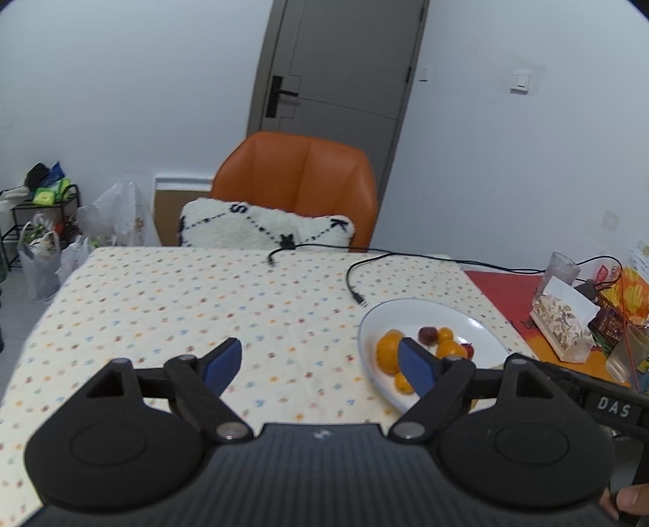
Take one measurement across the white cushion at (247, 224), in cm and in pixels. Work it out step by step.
Real size ≈ 46.5 cm
Edges: (180, 222), (354, 228)
Size in pixels = sqrt((354 - 180)^2 + (228 - 222)^2) = 174 px
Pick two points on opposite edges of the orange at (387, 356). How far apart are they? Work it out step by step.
Real size ≈ 4.7 cm
Edges: (385, 373), (391, 329)
Size in pixels = sqrt((391 - 385)^2 + (373 - 329)^2) = 44 px
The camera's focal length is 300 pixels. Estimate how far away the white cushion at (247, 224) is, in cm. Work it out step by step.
Distance from the camera = focal length * real size / size in pixels = 300 * 46.5 / 174 = 80.2 cm
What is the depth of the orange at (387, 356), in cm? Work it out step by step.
Distance from the camera = focal length * real size / size in pixels = 300 * 4.7 / 44 = 32.0 cm
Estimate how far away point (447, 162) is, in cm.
126.8
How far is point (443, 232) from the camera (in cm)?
130.9
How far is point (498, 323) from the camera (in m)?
0.445
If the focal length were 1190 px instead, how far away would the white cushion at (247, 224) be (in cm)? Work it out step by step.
Distance from the camera = focal length * real size / size in pixels = 1190 * 46.5 / 174 = 318.0 cm
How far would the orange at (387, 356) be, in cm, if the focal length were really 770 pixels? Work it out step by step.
Distance from the camera = focal length * real size / size in pixels = 770 * 4.7 / 44 = 82.2 cm
